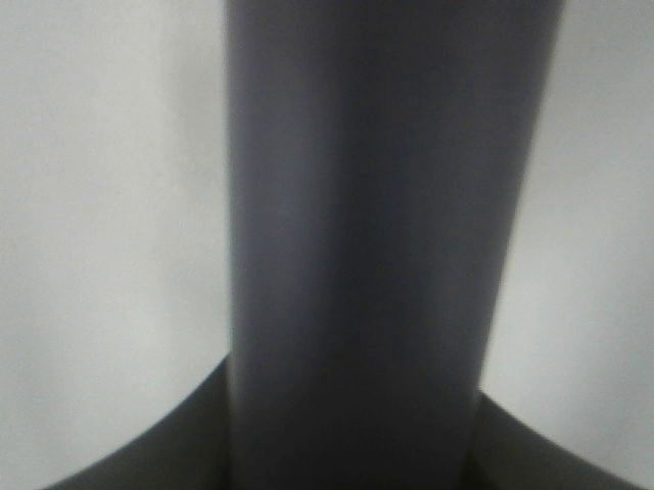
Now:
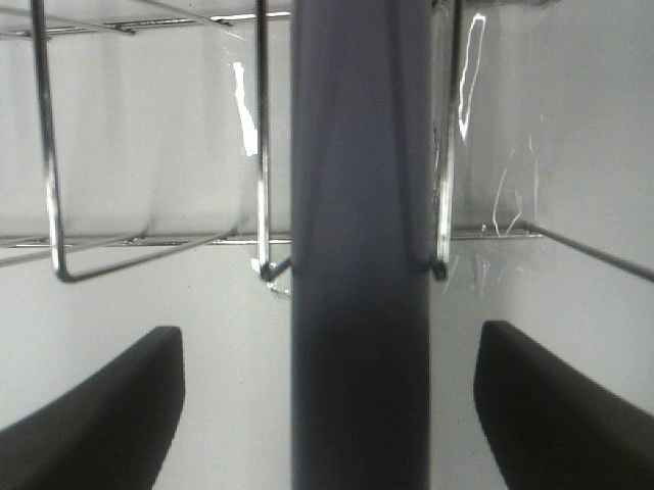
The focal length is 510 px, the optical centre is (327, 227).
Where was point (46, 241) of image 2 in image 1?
out of view
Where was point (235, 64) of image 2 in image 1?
out of view
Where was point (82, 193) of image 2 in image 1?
out of view
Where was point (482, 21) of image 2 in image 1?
out of view
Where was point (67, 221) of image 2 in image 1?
out of view
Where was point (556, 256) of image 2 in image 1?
out of view
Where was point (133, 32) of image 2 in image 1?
out of view
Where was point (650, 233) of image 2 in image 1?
out of view
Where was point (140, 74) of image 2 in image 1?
out of view
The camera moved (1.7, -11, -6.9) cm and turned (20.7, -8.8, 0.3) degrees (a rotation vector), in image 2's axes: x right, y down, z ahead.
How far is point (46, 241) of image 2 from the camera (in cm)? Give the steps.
Same point in image 1: out of view, so can't triangulate
Depth by eye ≈ 21.3 cm
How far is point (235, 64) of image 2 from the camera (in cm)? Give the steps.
Same point in image 1: out of view, so can't triangulate
Depth by eye ≈ 19.1 cm
